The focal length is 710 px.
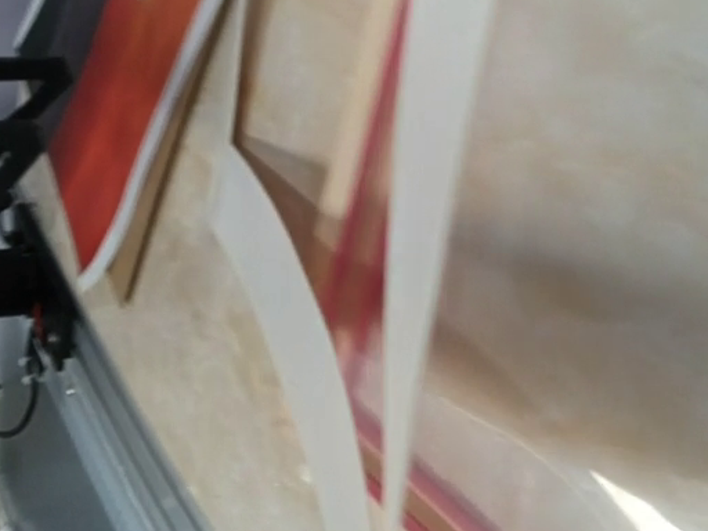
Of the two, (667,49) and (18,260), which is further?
(18,260)

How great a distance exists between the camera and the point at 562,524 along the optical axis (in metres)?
0.201

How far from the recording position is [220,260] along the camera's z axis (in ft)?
1.159

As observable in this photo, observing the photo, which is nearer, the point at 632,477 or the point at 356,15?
the point at 632,477

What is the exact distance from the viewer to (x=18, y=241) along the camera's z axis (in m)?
0.659

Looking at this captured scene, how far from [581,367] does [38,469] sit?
67.9 centimetres

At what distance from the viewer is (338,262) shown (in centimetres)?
27.5

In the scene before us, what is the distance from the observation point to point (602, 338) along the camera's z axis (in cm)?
18.7

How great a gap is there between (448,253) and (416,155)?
3.6 cm

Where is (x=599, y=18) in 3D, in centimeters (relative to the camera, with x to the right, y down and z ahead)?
(6.7, -6.7, 17.9)

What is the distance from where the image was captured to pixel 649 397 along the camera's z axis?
0.177 m

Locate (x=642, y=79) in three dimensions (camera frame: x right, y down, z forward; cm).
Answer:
(7.5, -4.8, 17.1)

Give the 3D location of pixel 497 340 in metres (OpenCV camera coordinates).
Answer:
(0.044, 0.024, 0.216)

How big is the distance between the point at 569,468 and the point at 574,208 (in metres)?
0.076

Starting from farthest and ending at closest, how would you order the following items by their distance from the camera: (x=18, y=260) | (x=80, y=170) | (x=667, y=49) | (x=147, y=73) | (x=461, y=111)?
(x=18, y=260)
(x=80, y=170)
(x=147, y=73)
(x=461, y=111)
(x=667, y=49)

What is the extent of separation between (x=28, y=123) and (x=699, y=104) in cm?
25.3

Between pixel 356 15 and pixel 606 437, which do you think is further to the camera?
pixel 356 15

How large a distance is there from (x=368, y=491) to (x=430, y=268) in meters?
0.097

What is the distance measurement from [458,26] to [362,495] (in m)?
0.180

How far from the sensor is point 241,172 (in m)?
0.326

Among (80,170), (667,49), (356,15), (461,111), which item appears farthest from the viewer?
(80,170)

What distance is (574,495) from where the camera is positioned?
0.645ft

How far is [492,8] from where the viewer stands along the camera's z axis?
0.205 metres
